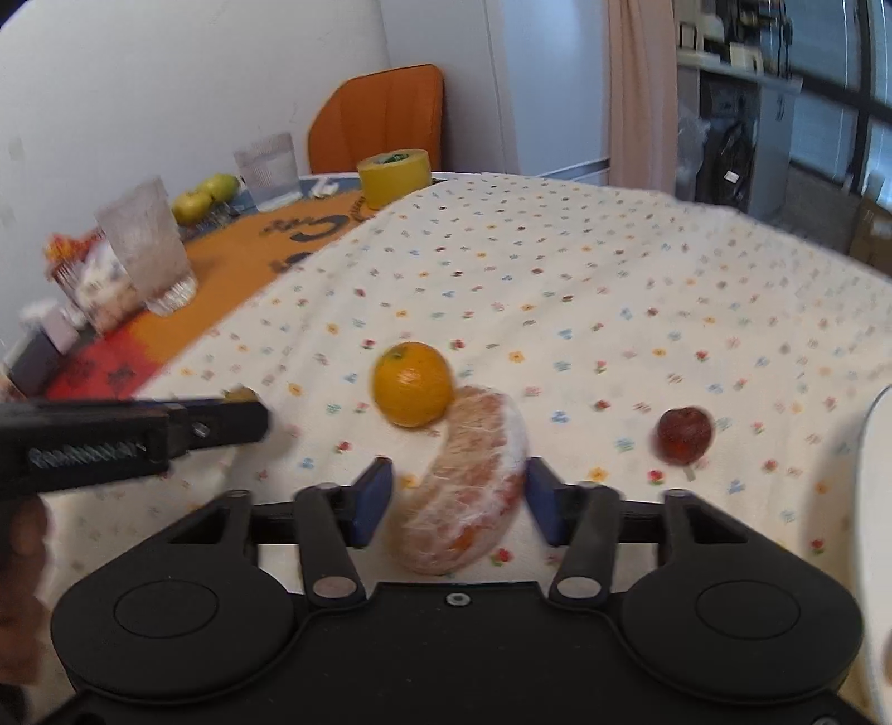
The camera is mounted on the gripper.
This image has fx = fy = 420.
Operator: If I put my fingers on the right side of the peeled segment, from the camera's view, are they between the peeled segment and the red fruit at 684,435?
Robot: yes
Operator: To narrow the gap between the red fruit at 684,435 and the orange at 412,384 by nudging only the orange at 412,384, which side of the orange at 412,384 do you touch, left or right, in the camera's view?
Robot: left
